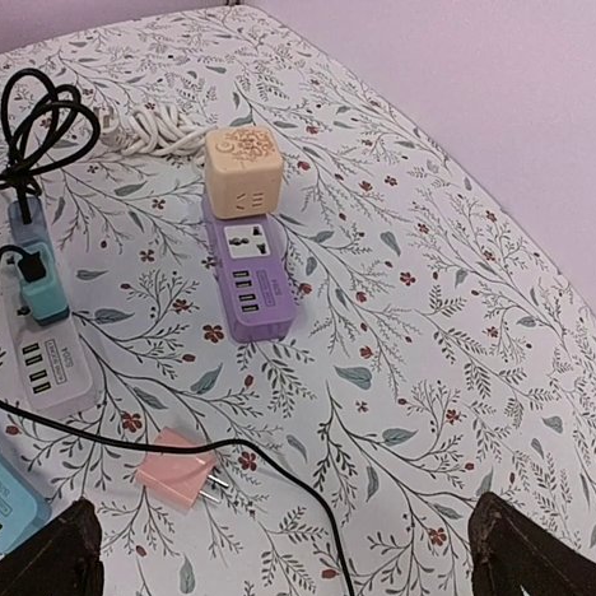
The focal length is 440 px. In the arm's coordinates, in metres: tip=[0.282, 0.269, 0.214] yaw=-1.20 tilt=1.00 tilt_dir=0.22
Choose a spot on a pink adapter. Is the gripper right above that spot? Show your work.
Pink adapter: at (177, 478)
Going straight down, the gripper lands at: (218, 538)
Gap right in the picture ≈ -0.029 m
Gap up in the picture ≈ 0.037 m
Picture right, in the arm's axes = (cos(yaw), sin(yaw)) = (cos(-1.20), sin(-1.20)) = (0.362, -0.932)
Picture up, in the arm's axes = (-sin(yaw), cos(yaw)) = (0.932, 0.362)
Move = gap right × picture right + gap up × picture up = -0.029 × (0.362, -0.932) + 0.037 × (0.932, 0.362) = (0.024, 0.040) m
Goal = tip + move = (0.282, 0.269) + (0.024, 0.040) = (0.306, 0.309) m
Length of the move = √(0.024² + 0.040²) = 0.047 m
Lined up (within 0.02 m)? 0.047 ≥ 0.02, so no
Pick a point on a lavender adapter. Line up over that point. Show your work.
Lavender adapter: at (254, 280)
Going straight down, the gripper lands at: (218, 538)
Gap right in the picture ≈ 0.019 m
Gap up in the picture ≈ 0.190 m
Picture right, in the arm's axes = (cos(yaw), sin(yaw)) = (cos(-1.20), sin(-1.20)) = (0.362, -0.932)
Picture up, in the arm's axes = (-sin(yaw), cos(yaw)) = (0.932, 0.362)
Move = gap right × picture right + gap up × picture up = 0.019 × (0.362, -0.932) + 0.190 × (0.932, 0.362) = (0.184, 0.051) m
Goal = tip + move = (0.282, 0.269) + (0.184, 0.051) = (0.466, 0.320) m
Length of the move = √(0.184² + 0.051²) = 0.191 m
Already lined up (within 0.02 m)? 0.191 ≥ 0.02, so no
